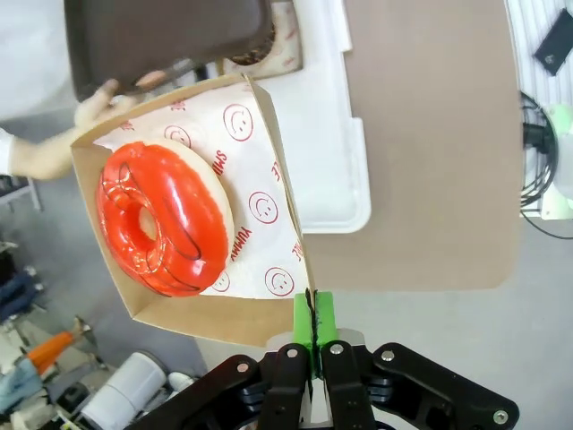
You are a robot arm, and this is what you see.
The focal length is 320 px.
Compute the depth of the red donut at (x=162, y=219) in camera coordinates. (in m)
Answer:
~0.15 m
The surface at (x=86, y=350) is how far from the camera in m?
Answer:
~3.34 m
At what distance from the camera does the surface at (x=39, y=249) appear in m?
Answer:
~2.83 m
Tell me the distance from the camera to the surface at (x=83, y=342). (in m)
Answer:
~3.27 m
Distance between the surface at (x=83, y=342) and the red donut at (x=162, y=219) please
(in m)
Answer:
~4.24 m
